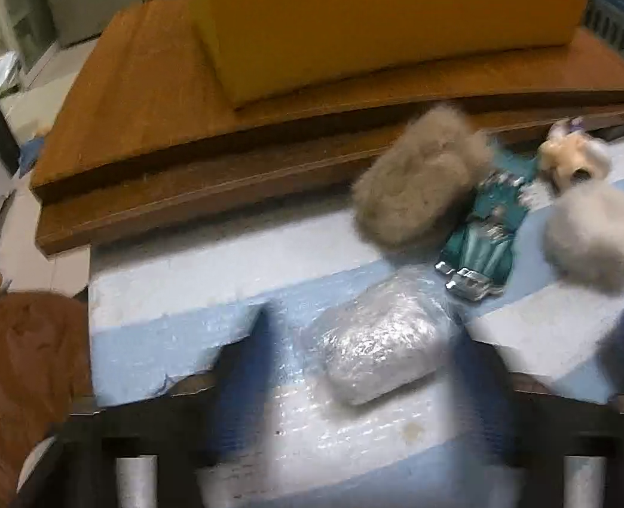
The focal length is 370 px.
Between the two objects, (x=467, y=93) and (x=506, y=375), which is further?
(x=467, y=93)

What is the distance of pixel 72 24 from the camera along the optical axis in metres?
1.355

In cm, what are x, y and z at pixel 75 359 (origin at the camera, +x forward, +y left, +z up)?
(43.8, 34.6, -15.7)

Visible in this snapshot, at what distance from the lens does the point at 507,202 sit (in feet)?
0.409

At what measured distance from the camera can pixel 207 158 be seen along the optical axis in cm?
14.0

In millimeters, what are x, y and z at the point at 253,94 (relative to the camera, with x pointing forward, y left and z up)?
(137, 25, 63)

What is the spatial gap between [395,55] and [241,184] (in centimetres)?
9.1

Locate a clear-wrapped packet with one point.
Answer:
(378, 346)

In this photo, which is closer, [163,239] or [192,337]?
[192,337]

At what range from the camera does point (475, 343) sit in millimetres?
91

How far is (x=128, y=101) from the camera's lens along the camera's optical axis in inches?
5.92

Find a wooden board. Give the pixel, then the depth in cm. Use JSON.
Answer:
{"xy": [150, 130], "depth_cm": 13.6}

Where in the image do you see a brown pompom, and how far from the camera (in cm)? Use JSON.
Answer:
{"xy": [419, 184], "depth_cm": 12.0}

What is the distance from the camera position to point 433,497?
0.095 m

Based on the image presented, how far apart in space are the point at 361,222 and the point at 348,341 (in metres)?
0.065

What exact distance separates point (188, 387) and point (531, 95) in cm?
19.2

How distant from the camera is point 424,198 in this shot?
0.119m

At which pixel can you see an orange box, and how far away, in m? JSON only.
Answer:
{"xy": [390, 11], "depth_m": 0.125}

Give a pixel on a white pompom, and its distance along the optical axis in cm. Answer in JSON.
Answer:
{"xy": [593, 238], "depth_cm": 11.0}

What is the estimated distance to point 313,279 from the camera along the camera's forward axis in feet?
0.465

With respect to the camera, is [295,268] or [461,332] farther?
[295,268]

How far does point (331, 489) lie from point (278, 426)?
0.090 ft

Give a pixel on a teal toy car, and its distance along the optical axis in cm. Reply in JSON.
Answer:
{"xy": [479, 232], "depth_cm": 12.5}
